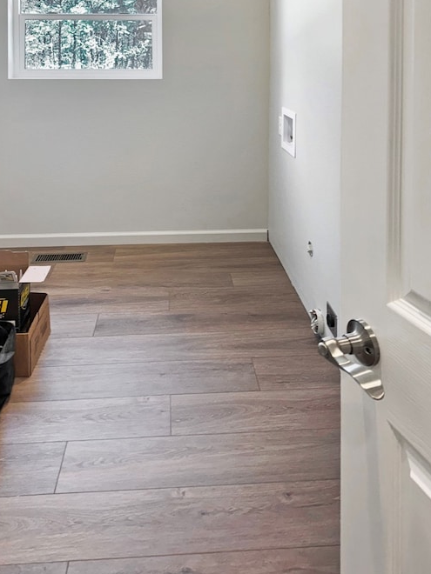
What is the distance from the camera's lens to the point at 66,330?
3.46m

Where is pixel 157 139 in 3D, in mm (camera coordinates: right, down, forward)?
(-396, -1001, 5067)

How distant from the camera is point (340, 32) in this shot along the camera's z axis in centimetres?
281

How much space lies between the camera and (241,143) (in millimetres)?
5117

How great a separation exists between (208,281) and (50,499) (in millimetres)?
2322

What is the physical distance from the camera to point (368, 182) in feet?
2.85

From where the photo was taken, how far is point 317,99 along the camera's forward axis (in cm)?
335

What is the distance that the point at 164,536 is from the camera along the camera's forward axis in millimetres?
1888

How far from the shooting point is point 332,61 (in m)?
2.98

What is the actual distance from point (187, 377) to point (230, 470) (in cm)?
74

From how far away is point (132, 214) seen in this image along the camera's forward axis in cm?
517

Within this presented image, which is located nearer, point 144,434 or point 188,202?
point 144,434

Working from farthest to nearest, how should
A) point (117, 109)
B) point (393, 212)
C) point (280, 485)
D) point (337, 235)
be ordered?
point (117, 109) > point (337, 235) > point (280, 485) > point (393, 212)

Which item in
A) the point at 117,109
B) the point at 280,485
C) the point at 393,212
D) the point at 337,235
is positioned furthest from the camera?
the point at 117,109

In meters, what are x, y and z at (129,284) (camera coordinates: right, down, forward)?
(-0.49, -0.01, 4.21)

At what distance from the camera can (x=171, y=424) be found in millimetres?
2517

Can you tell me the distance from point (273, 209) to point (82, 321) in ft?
5.99

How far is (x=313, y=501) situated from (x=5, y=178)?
3671 mm

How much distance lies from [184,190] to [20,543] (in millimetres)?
3561

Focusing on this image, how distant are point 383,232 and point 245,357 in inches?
90.1

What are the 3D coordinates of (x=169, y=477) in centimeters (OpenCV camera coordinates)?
(-13, 55, 218)

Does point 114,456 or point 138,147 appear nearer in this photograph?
point 114,456

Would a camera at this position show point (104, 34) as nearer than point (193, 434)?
No
